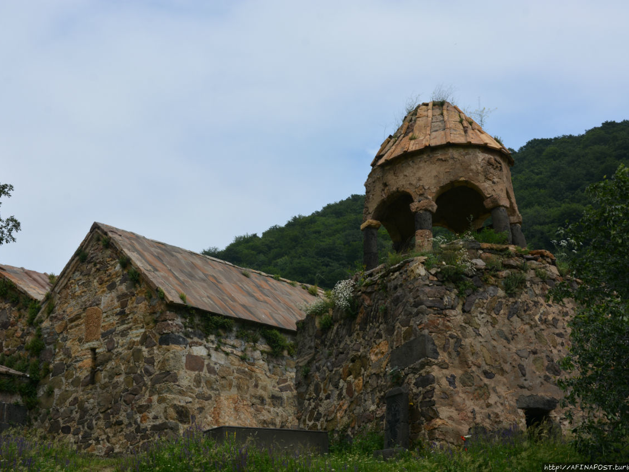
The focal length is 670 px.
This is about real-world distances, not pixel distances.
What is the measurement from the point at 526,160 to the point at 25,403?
2454cm

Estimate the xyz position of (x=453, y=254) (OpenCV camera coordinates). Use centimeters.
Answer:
(203, 27, 982)

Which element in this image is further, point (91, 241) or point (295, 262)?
point (295, 262)

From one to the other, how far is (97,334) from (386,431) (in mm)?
6747

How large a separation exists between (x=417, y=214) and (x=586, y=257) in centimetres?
390

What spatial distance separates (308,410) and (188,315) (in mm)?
2897

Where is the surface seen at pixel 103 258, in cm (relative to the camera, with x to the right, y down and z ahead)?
(-439, 47, 1385)

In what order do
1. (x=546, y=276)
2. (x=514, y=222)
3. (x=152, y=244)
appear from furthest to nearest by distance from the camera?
(x=152, y=244)
(x=514, y=222)
(x=546, y=276)

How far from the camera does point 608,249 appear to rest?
811 centimetres

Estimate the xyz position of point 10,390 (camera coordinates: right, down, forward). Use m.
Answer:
(-6.02, 3.06, 13.18)

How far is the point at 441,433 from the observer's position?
8381 millimetres

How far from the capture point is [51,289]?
14370 mm

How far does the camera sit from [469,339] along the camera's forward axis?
30.3ft

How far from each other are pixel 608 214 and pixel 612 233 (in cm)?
31

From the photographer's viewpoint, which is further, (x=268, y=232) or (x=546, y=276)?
(x=268, y=232)

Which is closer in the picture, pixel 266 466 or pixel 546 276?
pixel 266 466

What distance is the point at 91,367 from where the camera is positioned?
12.9m

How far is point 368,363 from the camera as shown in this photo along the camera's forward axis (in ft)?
33.0

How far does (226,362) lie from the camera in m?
12.6

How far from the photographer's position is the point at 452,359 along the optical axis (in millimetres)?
8987

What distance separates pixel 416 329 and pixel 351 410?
184 cm

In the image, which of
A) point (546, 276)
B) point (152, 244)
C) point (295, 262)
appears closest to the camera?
point (546, 276)

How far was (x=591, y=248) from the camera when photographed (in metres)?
8.28
